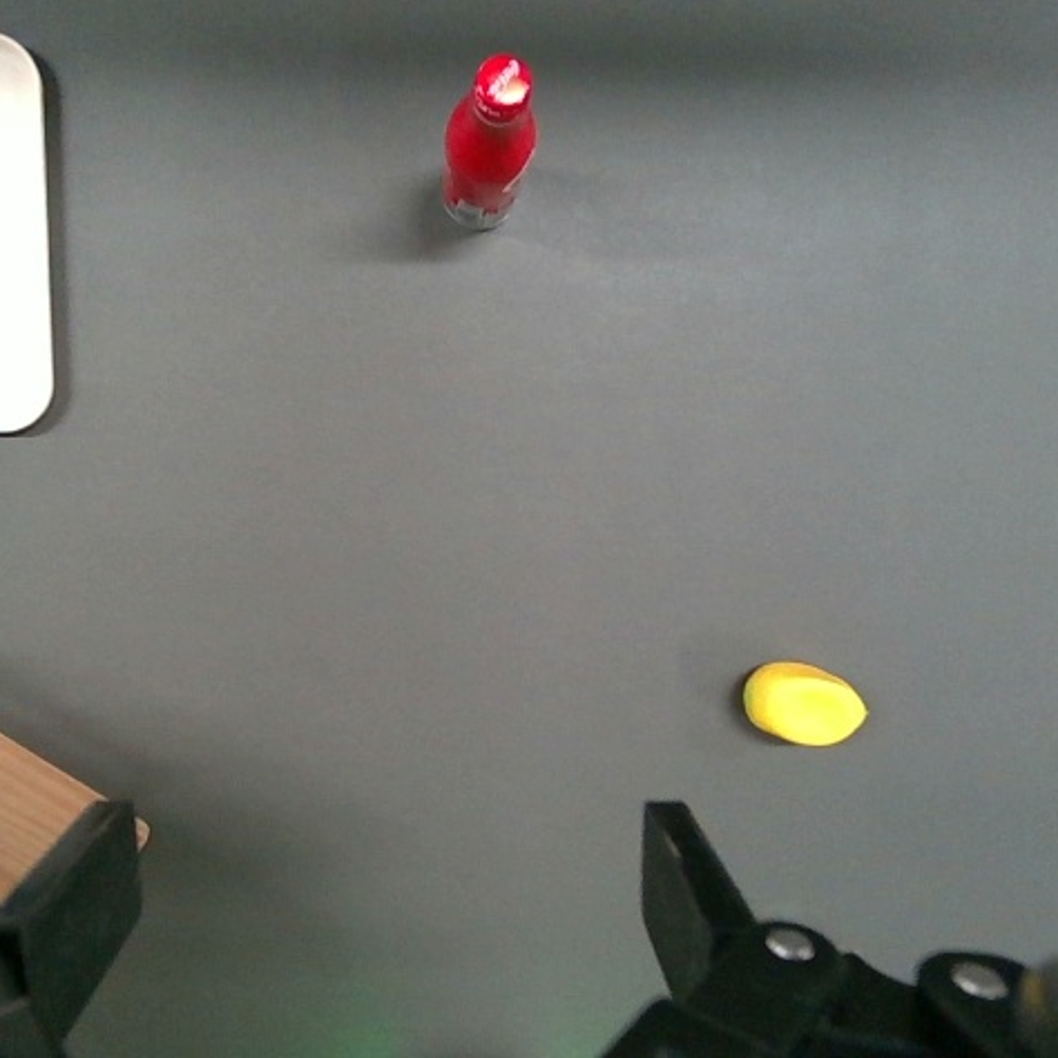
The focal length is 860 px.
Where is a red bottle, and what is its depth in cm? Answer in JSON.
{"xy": [492, 137], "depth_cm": 46.0}
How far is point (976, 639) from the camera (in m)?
0.64
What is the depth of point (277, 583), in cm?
62.5
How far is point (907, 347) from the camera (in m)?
0.62
